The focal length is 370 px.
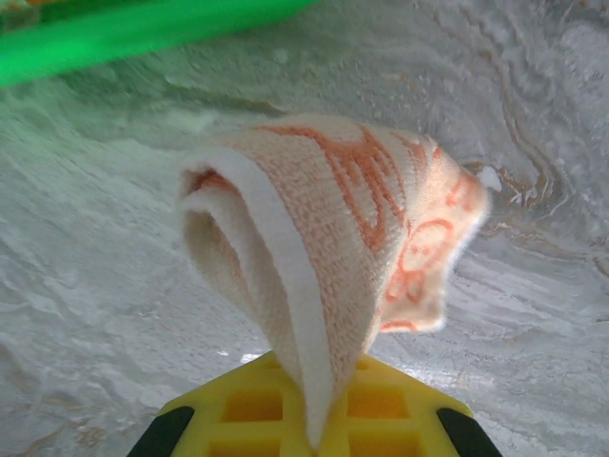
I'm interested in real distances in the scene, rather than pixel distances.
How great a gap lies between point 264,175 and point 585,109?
0.31 metres

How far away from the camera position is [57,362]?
11.44 inches

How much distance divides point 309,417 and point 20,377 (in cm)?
33.6

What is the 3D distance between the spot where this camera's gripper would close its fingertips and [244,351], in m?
0.21

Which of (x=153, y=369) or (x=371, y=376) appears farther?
(x=153, y=369)

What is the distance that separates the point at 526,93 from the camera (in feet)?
0.90

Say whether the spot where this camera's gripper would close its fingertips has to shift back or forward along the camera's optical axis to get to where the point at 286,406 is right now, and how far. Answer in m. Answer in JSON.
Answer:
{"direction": "back", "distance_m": 0.026}

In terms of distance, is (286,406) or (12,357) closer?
(286,406)

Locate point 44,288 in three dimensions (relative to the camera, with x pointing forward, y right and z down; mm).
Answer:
(285, -205, 46)

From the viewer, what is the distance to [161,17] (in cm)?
17.8

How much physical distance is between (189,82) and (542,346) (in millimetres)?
339

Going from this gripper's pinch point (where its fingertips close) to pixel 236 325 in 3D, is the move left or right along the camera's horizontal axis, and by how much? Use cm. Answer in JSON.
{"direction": "left", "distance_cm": 5.8}

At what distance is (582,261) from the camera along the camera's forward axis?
0.29 metres

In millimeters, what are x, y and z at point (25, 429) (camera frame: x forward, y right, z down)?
(295, -227, 160)

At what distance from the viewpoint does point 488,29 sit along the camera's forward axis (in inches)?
10.68

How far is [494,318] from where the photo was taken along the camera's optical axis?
0.952 feet

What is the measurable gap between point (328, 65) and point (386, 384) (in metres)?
0.25

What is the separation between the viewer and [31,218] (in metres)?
0.28

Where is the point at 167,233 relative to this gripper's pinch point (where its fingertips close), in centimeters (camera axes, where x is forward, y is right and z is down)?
(19.0, -10.8, -3.1)

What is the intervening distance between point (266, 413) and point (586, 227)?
12.16 inches

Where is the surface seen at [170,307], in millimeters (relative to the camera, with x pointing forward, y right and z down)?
(287, -107, 60)

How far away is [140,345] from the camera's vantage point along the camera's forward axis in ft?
0.95

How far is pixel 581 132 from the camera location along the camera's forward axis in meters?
0.28

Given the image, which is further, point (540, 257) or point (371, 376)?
point (540, 257)

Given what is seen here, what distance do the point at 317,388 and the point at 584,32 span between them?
0.34 metres
